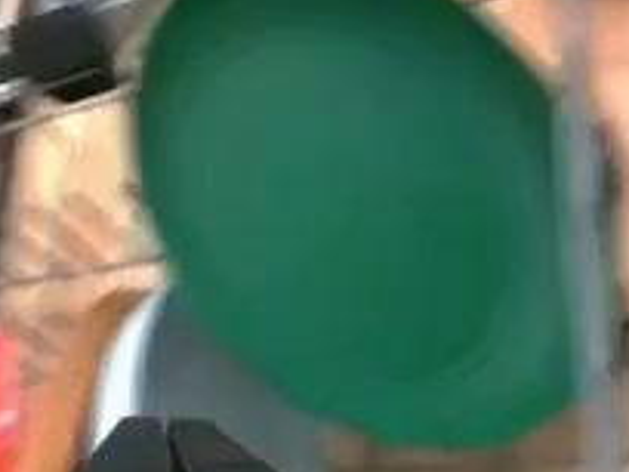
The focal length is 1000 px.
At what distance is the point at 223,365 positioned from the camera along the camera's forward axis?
1.405 ft

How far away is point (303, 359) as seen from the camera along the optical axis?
0.416m

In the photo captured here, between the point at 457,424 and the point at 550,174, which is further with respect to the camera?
the point at 550,174

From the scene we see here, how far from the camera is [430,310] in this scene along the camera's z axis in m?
0.475

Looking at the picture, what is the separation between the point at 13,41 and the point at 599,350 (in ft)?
0.947

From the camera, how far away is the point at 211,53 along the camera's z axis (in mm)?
465

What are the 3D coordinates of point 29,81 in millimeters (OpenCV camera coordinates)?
(-107, -58, 365)

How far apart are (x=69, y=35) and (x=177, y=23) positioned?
0.296 feet

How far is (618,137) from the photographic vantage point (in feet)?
2.002

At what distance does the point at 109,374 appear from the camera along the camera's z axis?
1.272 ft

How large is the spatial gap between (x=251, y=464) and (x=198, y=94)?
375mm

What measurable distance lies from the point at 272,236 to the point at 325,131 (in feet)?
0.233

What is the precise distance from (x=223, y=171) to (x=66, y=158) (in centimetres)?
31.9

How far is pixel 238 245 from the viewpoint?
432mm

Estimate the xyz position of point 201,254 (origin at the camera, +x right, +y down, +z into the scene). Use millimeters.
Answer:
(-48, 8, 415)

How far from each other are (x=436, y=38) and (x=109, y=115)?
28.9 centimetres

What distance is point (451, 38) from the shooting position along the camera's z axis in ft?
1.764

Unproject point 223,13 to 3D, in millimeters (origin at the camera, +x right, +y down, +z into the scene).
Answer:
(-44, -103, 471)

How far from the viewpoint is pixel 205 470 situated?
90 mm
